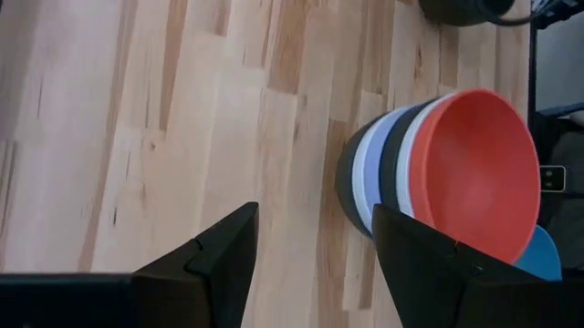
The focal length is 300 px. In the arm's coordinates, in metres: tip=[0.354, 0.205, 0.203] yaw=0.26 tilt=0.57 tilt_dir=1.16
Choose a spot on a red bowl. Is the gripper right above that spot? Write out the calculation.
Red bowl: at (475, 190)
Going straight down, the gripper lands at: (227, 202)
Error right in the image ≈ 0.237 m
Error up in the image ≈ 0.011 m
Image right, in the arm's axes = (cos(yaw), sin(yaw)) = (cos(0.26), sin(0.26)) = (0.966, 0.257)
Image up, in the arm's axes = (-sin(yaw), cos(yaw)) = (-0.257, 0.966)
Move = error right × image right + error up × image up = 0.237 × (0.966, 0.257) + 0.011 × (-0.257, 0.966) = (0.226, 0.072) m
Goal = tip + move = (0.354, 0.205) + (0.226, 0.072) = (0.580, 0.277) m
Length of the move = √(0.226² + 0.072²) = 0.237 m
Lined up (within 0.02 m)? 0.237 ≥ 0.02, so no
